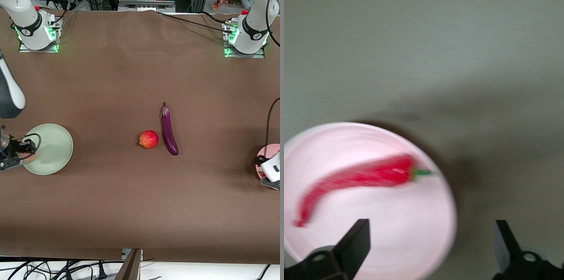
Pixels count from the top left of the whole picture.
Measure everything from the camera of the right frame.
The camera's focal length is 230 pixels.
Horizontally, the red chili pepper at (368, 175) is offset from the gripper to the left.
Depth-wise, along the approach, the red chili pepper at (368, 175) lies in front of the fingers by 6.9 centimeters.
